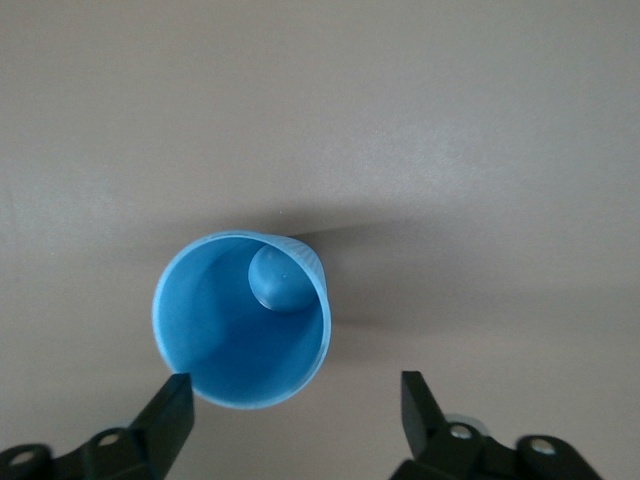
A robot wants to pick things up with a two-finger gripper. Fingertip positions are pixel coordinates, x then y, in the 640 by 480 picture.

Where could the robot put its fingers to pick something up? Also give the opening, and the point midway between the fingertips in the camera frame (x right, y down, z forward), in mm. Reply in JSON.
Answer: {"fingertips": [[210, 224], [334, 350]], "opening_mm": 90, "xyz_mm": [-25, 24, 198]}

